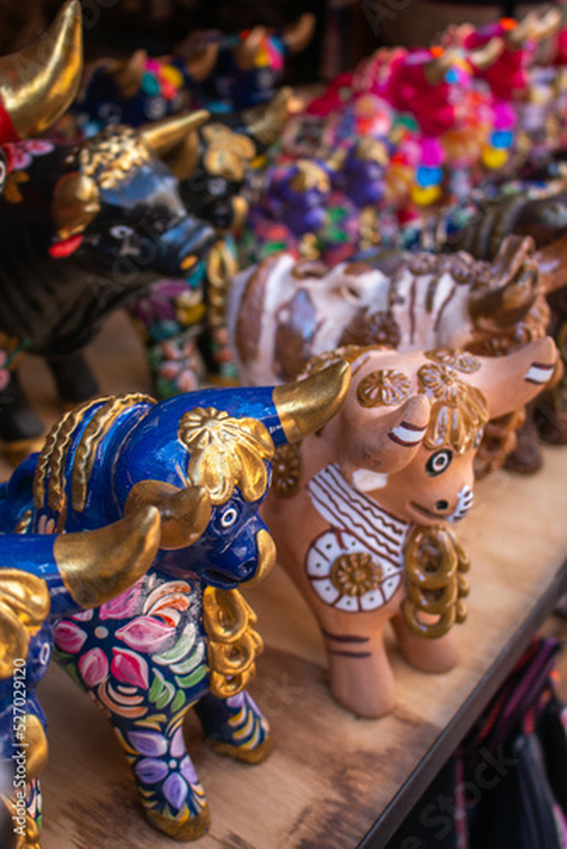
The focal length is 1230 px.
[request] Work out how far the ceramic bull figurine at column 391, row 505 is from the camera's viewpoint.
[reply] 43.6 centimeters.
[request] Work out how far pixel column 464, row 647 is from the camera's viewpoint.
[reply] 50.1 centimeters.
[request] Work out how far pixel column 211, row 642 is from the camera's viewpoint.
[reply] 39.4 centimeters.
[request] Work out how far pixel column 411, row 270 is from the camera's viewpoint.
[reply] 51.2 centimeters.
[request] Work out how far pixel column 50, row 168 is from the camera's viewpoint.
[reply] 48.2 centimeters.
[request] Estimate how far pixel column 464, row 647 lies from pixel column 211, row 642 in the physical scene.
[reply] 14.6 centimeters.
